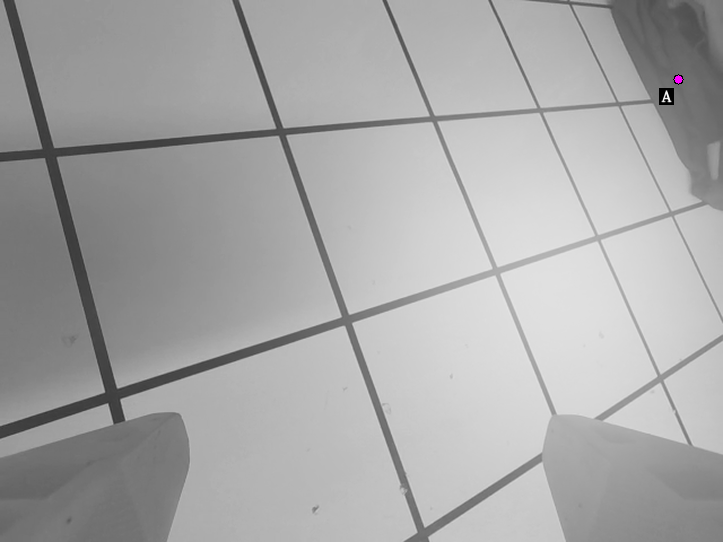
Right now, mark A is 17.2 inches from the gripper tips.
